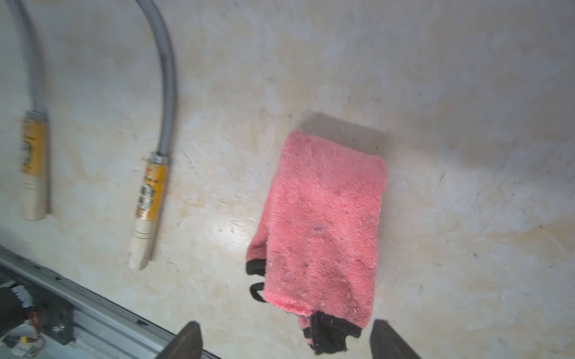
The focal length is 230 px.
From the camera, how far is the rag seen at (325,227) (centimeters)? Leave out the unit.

16.1

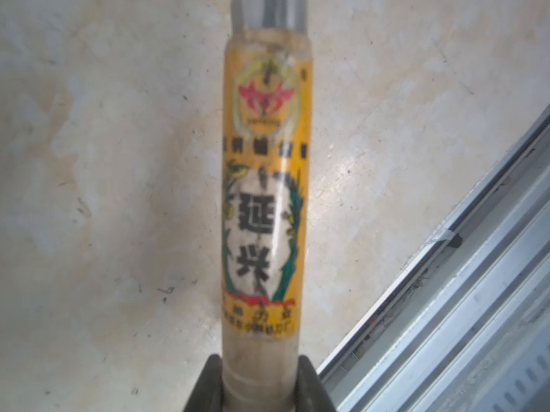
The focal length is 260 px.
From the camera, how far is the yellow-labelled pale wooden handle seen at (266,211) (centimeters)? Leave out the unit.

5.8

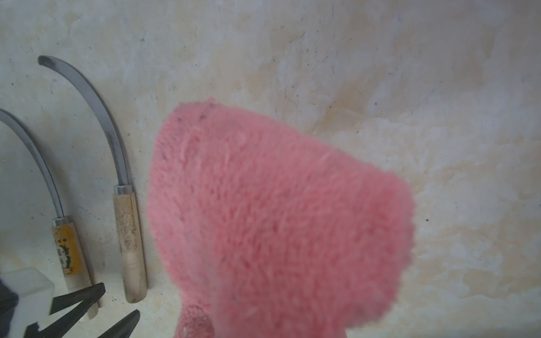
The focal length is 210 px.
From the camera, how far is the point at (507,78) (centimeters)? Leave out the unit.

16.2

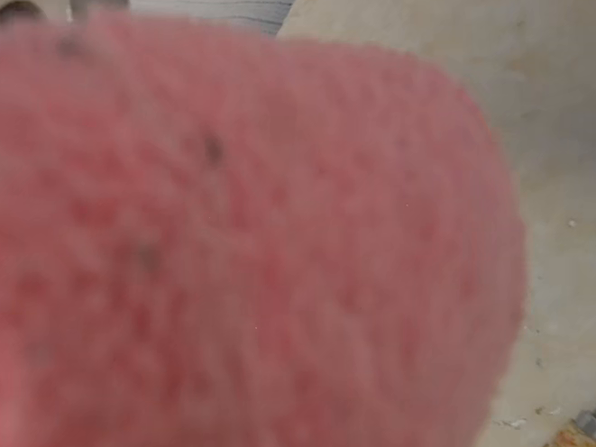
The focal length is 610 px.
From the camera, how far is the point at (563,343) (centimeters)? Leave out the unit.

38.7

